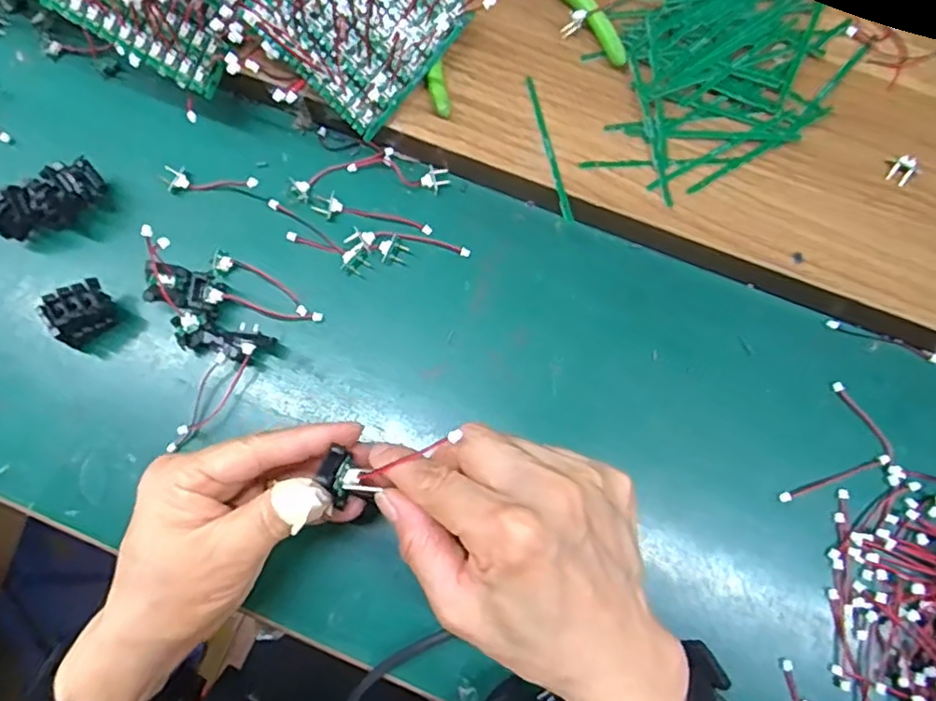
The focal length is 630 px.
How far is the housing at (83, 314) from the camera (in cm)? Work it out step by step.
Opposite edges: (54, 338), (110, 296)
Actual size: about 3.7 cm
Size in pixels = sqrt((110 - 54)^2 + (338 - 296)^2) = 70 px
Depth = focal length * actual size / size in pixels = 630 * 3.7 / 70 = 33.3 cm
